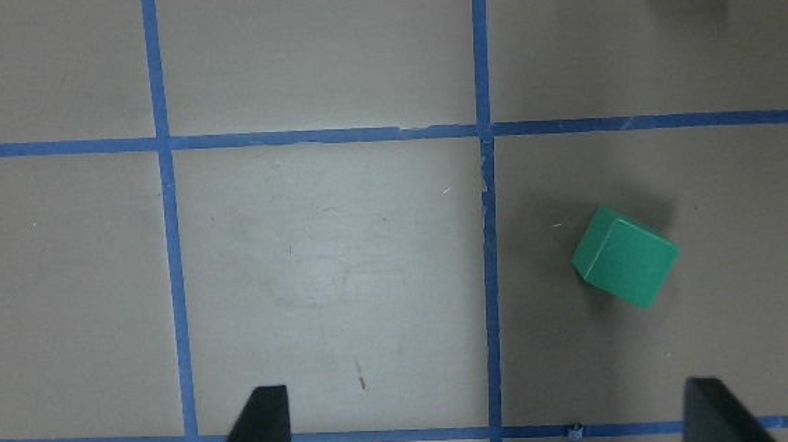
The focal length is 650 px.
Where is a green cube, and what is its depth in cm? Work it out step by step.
Pixel: (620, 256)
Edges: (583, 238), (664, 278)
Size in the image = sqrt((664 - 583)^2 + (278 - 238)^2) = 90 px
Physical size ≈ 6.1 cm
Distance from the camera = focal length * physical size / size in the image = 650 * 6.1 / 90 = 44.1 cm
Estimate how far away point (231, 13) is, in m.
0.470
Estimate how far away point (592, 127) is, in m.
0.479
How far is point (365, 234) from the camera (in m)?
0.495
